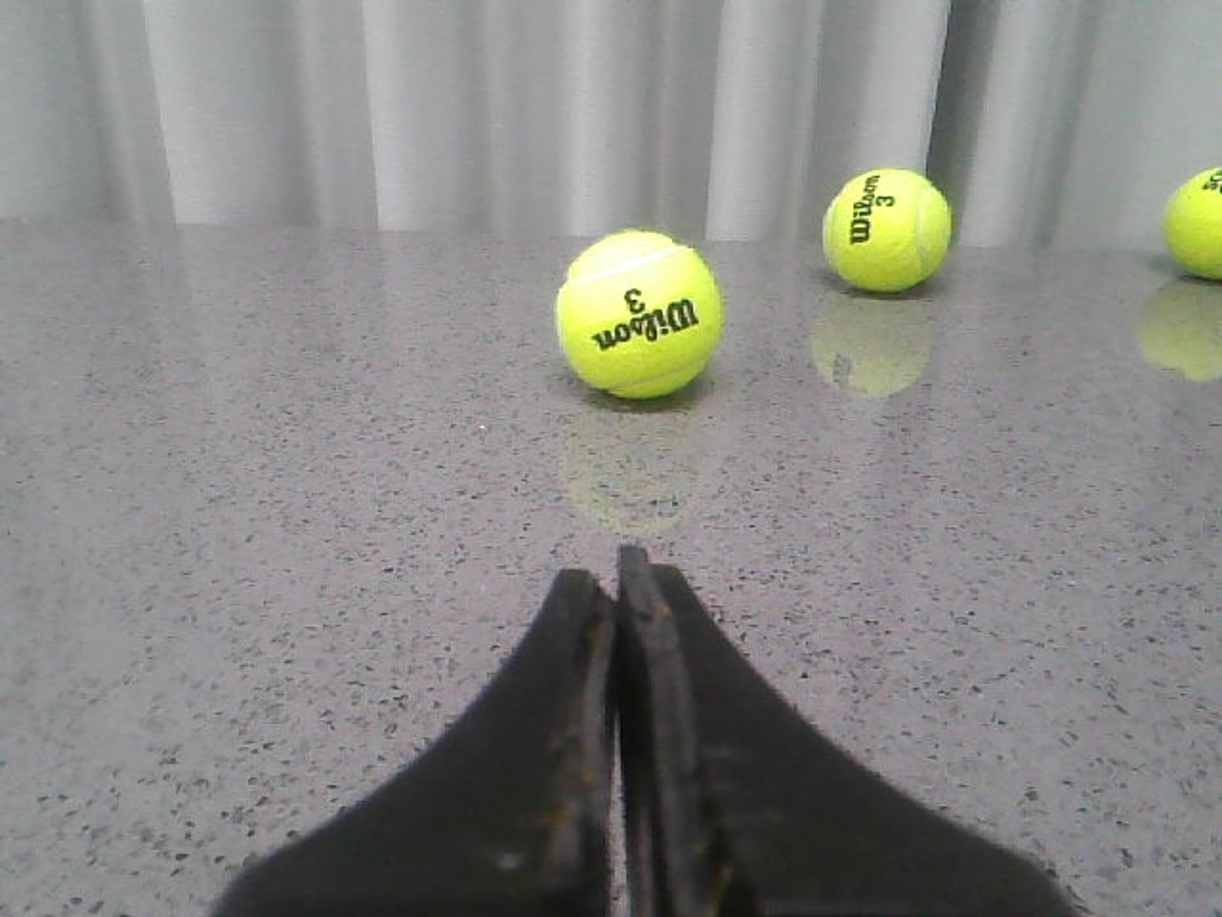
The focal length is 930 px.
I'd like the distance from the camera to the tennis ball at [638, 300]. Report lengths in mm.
359 mm.
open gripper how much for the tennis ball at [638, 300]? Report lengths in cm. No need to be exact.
7 cm.
